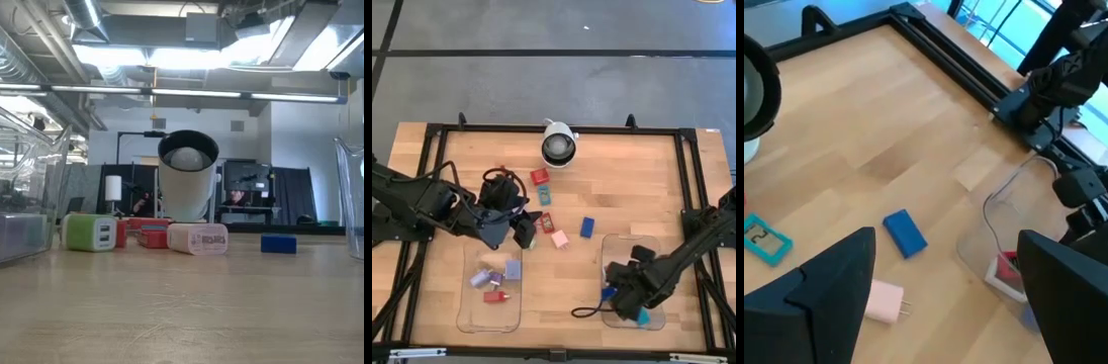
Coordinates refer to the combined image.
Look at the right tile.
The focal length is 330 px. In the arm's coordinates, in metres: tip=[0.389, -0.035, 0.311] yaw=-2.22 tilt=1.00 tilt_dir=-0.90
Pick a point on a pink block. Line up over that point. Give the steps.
Pink block: pixel (885, 302)
Going straight down, the gripper lands at: (823, 357)
Offset right in the image ≈ 0.058 m
Offset up in the image ≈ 0.058 m
Image right, in the arm's axes = (cos(yaw), sin(yaw)) = (cos(-2.22), sin(-2.22)) = (-0.605, -0.797)
Image up, in the arm's axes = (-sin(yaw), cos(yaw)) = (0.797, -0.605)
Move = offset right * image right + offset up * image up = 0.058 * (-0.605, -0.797) + 0.058 * (0.797, -0.605) = (0.011, -0.081) m
Goal = tip + move = (0.389, -0.035) + (0.011, -0.081) = (0.400, -0.116) m
Distance to move = sqrt(0.011^2 + (-0.081)^2) = 0.082 m
Lined up to begin with (within 0.02 m)? 0.082 >= 0.02, so no
